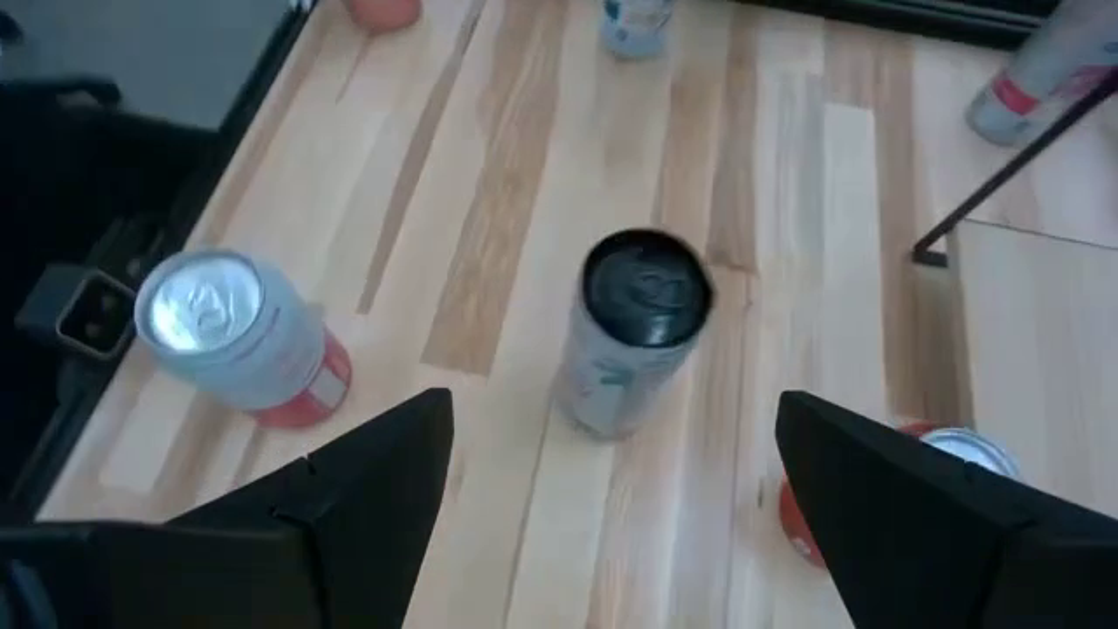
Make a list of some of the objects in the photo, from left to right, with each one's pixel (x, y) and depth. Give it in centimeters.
white and red can: [231, 325]; 24.7 cm
silver can with black top: [643, 301]; 22.5 cm
black metal rod: [921, 254]; 42.1 cm
white and red can: [1078, 44]; 40.3 cm

